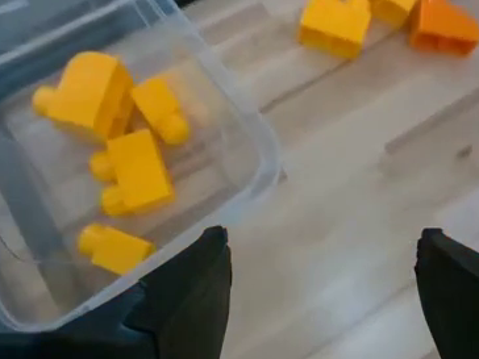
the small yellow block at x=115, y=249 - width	3 centimetres
